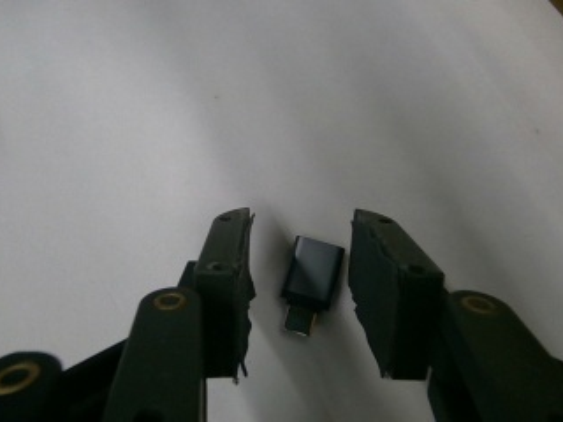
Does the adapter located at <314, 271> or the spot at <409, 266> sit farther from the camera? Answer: The adapter located at <314, 271>
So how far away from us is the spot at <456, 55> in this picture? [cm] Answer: 13.5 centimetres
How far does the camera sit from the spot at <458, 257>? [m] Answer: 0.116 metres
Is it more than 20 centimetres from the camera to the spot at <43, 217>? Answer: No
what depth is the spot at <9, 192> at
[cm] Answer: 12.5 centimetres
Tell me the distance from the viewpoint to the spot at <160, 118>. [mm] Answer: 131 millimetres
